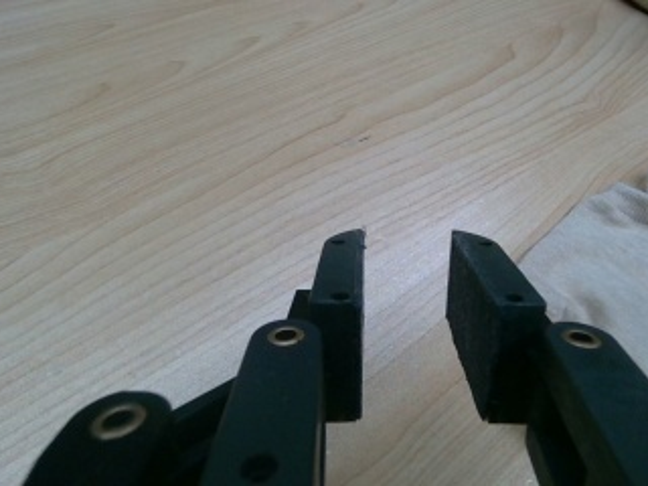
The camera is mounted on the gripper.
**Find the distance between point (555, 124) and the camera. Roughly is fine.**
9 in

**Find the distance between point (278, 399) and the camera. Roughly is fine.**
2 in

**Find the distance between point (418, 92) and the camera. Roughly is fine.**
10 in

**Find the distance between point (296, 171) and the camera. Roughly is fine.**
8 in

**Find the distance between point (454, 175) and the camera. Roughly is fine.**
8 in

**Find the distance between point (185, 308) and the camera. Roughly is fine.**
7 in

